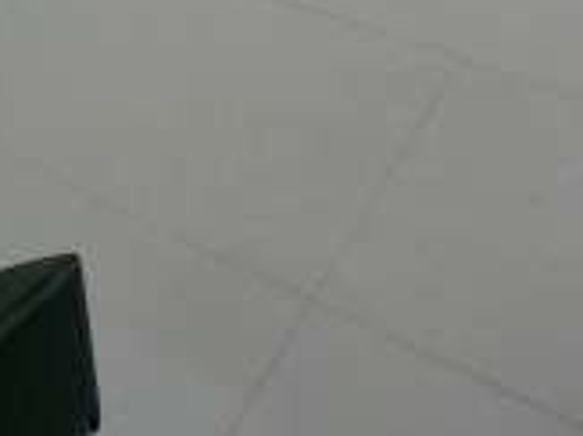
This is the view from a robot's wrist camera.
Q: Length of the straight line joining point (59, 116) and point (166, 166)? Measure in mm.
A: 45 millimetres
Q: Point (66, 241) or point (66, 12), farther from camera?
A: point (66, 12)
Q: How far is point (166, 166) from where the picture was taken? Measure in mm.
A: 246 millimetres
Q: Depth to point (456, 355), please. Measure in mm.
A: 197 millimetres
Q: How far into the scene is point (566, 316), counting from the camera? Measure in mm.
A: 195 millimetres
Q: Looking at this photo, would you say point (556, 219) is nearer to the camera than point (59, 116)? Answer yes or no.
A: yes
